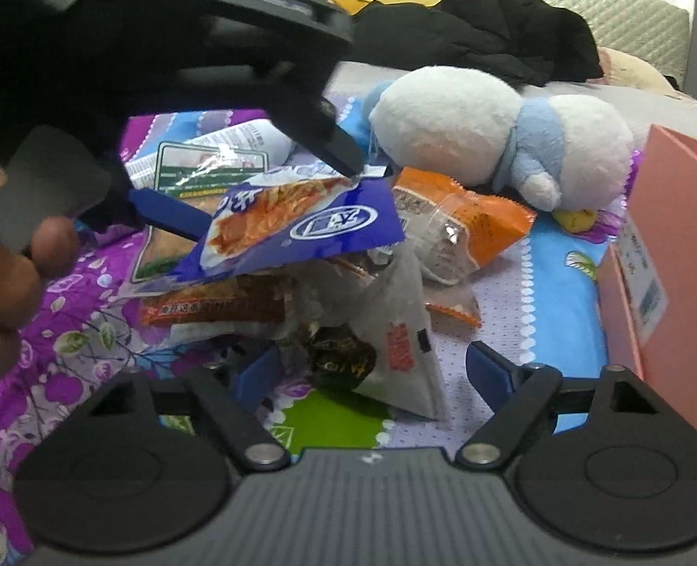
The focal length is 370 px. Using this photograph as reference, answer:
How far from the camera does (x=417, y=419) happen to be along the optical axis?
0.15 m

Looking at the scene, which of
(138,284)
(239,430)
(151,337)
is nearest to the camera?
(239,430)

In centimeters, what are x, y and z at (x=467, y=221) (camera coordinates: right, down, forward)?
(6.9, -3.5, 20.4)

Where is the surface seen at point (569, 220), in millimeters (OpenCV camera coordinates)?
(179, -49, 259)

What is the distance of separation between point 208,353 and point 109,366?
0.06m

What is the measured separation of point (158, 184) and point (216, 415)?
26.2cm

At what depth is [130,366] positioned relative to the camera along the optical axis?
0.18m

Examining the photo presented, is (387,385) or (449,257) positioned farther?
(449,257)

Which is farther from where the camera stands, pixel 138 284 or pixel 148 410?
pixel 138 284

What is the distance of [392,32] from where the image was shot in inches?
20.40

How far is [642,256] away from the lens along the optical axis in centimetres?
14.8

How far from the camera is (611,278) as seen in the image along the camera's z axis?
0.18 metres

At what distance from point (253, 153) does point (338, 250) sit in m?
0.23

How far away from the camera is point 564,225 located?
0.26m

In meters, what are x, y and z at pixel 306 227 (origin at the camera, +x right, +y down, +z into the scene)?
(-0.017, -0.022, 0.148)

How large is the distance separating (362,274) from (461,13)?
0.72 meters

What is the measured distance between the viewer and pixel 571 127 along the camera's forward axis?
0.733ft

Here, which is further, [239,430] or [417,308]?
[417,308]

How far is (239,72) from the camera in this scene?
0.344ft

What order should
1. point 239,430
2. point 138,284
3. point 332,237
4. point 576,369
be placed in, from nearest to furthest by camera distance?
point 239,430
point 332,237
point 576,369
point 138,284

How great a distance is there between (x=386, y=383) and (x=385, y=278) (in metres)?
0.04

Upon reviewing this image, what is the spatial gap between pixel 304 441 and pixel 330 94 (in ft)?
1.30

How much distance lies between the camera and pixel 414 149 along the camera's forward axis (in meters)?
0.28
